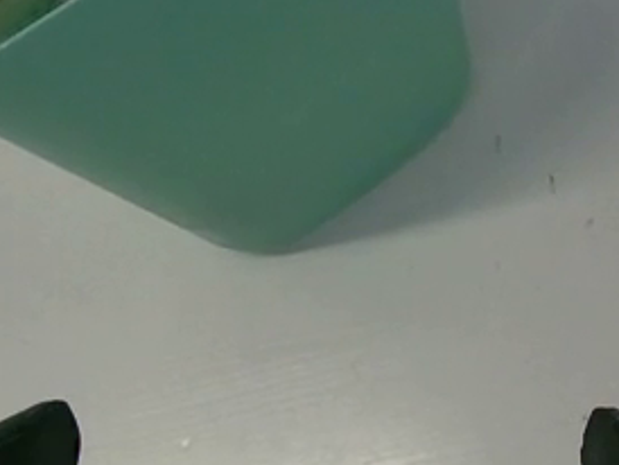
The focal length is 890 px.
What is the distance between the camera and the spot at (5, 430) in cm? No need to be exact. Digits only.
13
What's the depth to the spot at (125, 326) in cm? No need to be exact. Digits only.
51
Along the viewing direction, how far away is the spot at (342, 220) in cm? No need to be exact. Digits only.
49
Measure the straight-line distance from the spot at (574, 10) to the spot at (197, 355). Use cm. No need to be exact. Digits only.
28
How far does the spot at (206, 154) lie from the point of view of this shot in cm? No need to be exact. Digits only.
35
